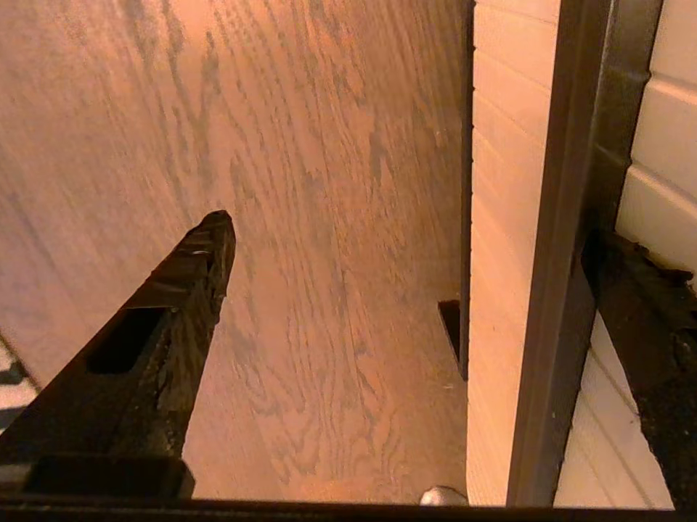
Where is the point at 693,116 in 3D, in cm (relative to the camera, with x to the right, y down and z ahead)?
(6.9, -2.9, 8.9)

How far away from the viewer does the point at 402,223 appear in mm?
433

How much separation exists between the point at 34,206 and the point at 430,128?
338 millimetres

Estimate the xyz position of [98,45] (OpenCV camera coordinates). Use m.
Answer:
(-0.178, -0.154, 0.339)

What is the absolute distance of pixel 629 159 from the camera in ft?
0.37

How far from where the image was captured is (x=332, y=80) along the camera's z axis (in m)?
0.36

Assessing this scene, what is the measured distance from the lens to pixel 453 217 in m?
0.43

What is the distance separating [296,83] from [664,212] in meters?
0.31

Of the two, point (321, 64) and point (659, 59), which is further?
point (321, 64)

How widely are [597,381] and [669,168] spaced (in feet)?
0.24

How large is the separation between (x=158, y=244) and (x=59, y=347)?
0.557 ft

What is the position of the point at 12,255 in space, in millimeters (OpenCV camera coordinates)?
(-298, -5, 423)

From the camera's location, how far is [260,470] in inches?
24.35

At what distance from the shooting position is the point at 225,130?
0.38 meters

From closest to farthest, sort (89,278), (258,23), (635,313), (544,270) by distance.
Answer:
(635,313) → (544,270) → (258,23) → (89,278)

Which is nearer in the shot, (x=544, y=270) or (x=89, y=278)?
(x=544, y=270)

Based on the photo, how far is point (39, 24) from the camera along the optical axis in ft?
1.08

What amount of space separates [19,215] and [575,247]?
44.2 cm

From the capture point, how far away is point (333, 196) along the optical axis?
41.3 cm

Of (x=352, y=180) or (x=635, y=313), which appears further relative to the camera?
(x=352, y=180)

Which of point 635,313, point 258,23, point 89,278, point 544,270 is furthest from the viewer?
point 89,278

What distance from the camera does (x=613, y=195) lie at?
0.12 meters

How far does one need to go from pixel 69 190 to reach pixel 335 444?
421 millimetres
